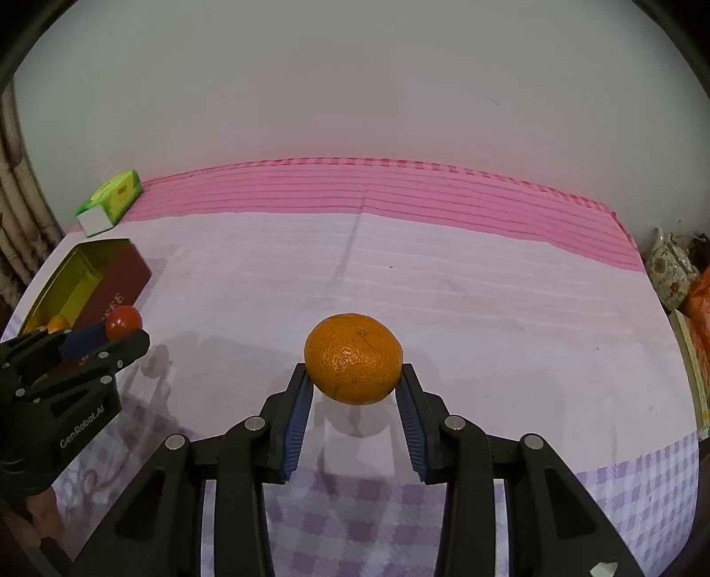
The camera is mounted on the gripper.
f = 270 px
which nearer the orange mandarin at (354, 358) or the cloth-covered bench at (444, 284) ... the orange mandarin
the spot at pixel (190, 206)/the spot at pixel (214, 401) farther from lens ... the spot at pixel (190, 206)
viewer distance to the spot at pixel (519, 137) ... 30.0 centimetres
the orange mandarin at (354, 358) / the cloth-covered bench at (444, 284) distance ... 14.8 centimetres
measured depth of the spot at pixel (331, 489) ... 12.9 centimetres
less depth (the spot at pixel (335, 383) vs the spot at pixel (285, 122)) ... the spot at pixel (335, 383)
